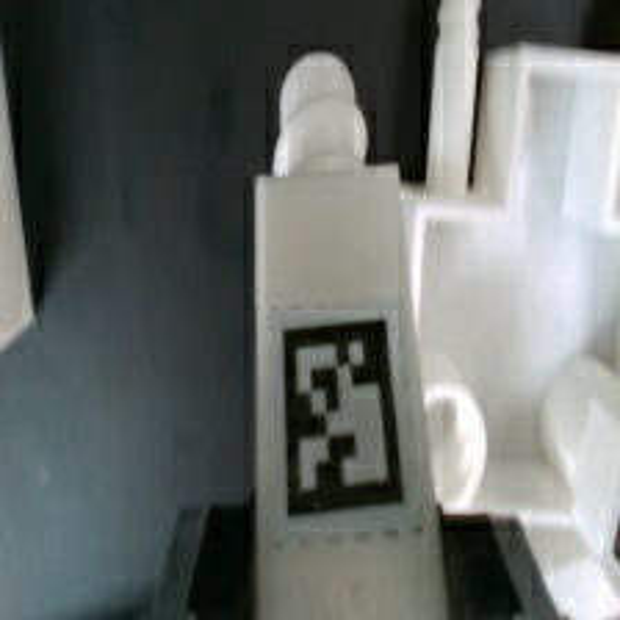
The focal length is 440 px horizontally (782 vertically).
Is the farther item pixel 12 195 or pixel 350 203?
pixel 12 195

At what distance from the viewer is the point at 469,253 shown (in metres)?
0.18

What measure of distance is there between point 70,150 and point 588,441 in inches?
8.17

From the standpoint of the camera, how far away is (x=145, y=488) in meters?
0.19

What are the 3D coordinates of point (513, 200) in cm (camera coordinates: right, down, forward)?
(7.0, -2.1, 15.4)

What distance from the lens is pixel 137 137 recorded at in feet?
0.56

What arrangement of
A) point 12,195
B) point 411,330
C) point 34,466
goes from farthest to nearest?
point 34,466
point 12,195
point 411,330

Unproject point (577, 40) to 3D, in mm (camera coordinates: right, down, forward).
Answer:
(103, -59, 172)

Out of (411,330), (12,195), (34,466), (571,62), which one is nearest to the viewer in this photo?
(411,330)

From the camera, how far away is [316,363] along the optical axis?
7.4cm

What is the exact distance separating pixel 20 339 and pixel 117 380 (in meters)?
0.04

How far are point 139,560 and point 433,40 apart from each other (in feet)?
0.58

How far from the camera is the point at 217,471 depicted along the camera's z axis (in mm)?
195

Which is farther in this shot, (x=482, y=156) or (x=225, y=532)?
(x=482, y=156)

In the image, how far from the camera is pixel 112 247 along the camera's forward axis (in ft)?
0.58

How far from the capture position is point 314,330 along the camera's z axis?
2.97 inches

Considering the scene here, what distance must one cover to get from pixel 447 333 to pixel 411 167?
43 mm

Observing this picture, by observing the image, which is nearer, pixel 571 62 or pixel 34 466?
pixel 571 62

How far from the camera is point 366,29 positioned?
0.17 meters

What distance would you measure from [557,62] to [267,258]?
0.12 metres

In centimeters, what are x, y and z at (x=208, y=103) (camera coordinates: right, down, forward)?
(-4.1, -4.4, 17.1)

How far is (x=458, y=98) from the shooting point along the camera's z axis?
6.20 inches

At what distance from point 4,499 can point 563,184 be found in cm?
25.0
